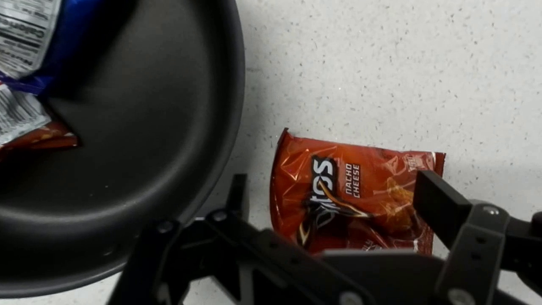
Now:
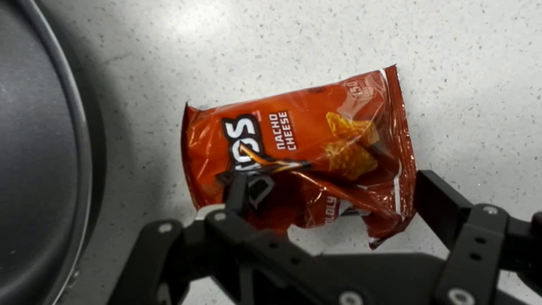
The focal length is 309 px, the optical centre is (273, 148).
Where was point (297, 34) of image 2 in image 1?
[388, 103]
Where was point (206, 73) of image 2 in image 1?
[309, 107]
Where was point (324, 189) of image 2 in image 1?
[368, 233]
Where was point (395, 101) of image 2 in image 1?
hidden
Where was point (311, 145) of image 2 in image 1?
[371, 199]
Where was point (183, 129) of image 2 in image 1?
[278, 149]
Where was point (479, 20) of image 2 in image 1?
[519, 144]
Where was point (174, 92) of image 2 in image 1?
[279, 111]
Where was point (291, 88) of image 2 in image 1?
[365, 141]
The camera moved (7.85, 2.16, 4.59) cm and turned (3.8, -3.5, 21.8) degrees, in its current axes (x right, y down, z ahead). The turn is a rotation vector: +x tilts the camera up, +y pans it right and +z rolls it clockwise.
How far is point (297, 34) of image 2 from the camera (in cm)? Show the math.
In image 1: (388, 103)
Lens distortion: small
Without the rotation = (388, 103) rotated by (-3.8, 3.5, -21.8) degrees = (386, 79)
Parallax in x = 386 - 297 = 89 px
Pixels from centre = 386 - 273 = 113 px
Depth = (focal length × move right - pixels from centre × move ahead) / parallax = (309 × 7.85 - 113 × 4.59) / 89 = (2425.65 - 518.67) / 89 = 1906.98 / 89 = 21.4 cm
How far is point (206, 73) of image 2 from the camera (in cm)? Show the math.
In image 1: (309, 107)
Lens distortion: small
Without the rotation = (309, 107) rotated by (-3.8, 3.5, -21.8) degrees = (313, 113)
Parallax in x = 313 - 206 = 107 px
Pixels from centre = 313 - 273 = 40 px
Depth = (focal length × move right - pixels from centre × move ahead) / parallax = (309 × 7.85 - 40 × 4.59) / 107 = (2425.65 - 183.6) / 107 = 2242.05 / 107 = 21.0 cm
